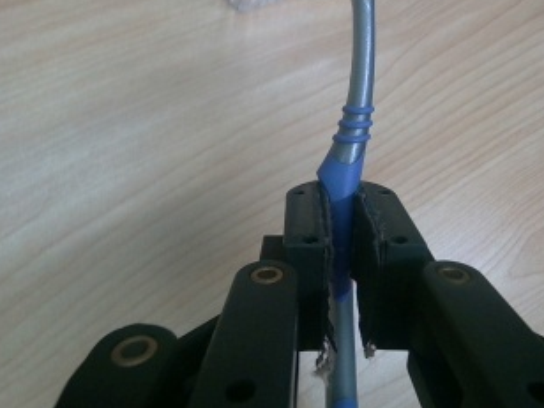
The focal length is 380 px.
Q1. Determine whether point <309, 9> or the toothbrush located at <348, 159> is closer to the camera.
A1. toothbrush located at <348, 159>

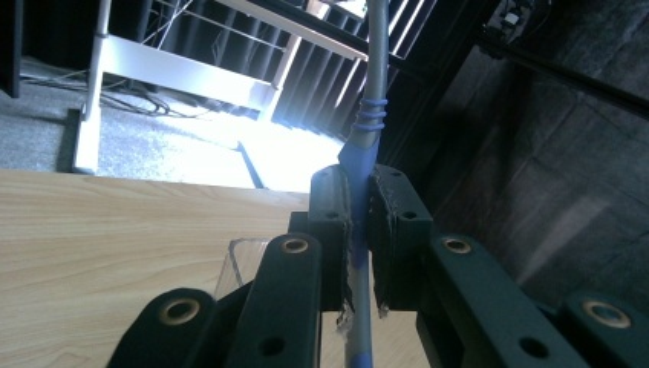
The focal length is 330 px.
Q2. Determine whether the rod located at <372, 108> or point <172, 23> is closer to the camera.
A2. rod located at <372, 108>

